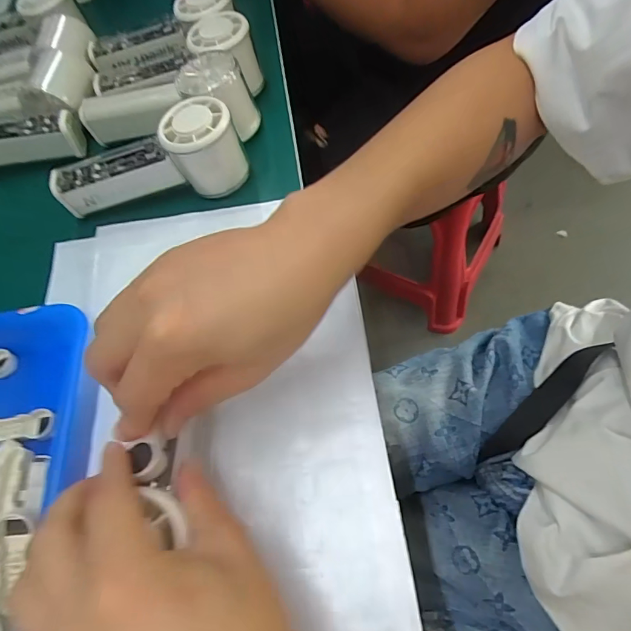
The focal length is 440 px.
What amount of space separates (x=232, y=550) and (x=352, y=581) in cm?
8.2

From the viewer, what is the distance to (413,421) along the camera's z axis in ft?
1.256

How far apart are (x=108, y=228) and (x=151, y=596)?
0.303 m

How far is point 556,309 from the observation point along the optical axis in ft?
1.416

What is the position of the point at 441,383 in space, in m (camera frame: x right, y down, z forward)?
(0.114, 0.061, 0.398)

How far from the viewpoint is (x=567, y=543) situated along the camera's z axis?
32.1 centimetres

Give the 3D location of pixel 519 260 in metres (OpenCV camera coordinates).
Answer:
(0.553, -0.150, 1.191)

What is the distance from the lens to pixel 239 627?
0.528 feet

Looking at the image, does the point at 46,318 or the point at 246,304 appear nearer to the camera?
the point at 246,304

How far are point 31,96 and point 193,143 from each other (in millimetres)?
199

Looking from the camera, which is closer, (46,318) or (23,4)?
(46,318)

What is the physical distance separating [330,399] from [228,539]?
109mm

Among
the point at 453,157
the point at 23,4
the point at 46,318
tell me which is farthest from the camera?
the point at 23,4

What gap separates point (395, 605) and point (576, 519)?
178 millimetres

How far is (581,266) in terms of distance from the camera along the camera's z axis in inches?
46.41

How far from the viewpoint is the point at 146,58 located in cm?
44.4

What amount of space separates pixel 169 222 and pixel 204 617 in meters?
0.290

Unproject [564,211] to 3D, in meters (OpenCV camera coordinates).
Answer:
(0.638, -0.266, 1.129)

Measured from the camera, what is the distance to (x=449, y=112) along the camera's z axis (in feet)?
0.842

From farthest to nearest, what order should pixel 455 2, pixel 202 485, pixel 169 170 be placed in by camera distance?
pixel 455 2
pixel 169 170
pixel 202 485

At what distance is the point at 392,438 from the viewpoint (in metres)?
0.381

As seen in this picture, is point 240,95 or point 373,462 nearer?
point 373,462

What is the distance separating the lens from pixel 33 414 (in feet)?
0.948
